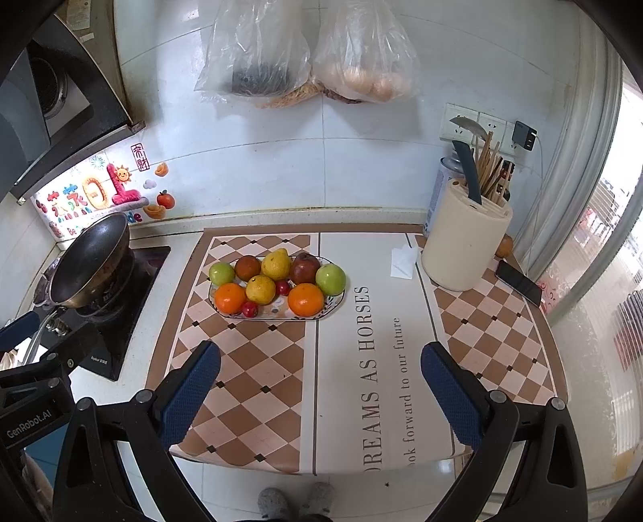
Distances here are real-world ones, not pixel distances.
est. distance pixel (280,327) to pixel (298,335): 3.9 cm
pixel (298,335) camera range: 44.4 cm
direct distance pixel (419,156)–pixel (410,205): 14.5 cm
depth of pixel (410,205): 61.1 cm
